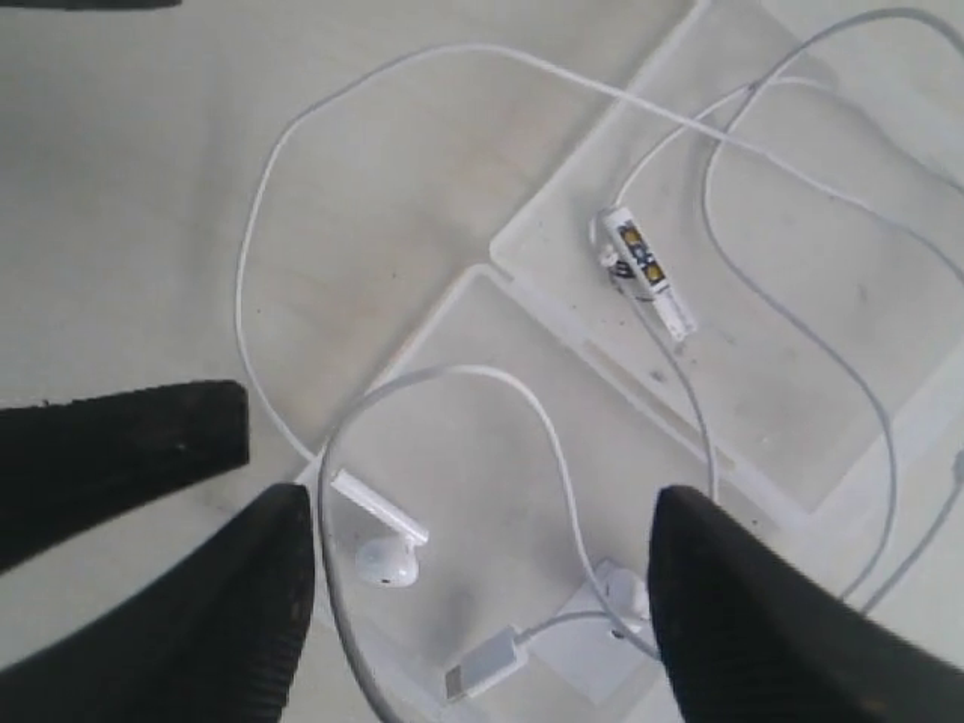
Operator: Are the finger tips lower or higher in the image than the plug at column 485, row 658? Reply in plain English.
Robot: The finger tips are higher in the image.
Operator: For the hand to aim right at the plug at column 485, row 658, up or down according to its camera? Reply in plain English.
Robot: Down, in its own frame.
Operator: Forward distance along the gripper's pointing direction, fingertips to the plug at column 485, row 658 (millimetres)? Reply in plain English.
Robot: Roughly 43 mm ahead of the tips.
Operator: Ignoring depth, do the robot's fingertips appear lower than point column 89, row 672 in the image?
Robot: No.
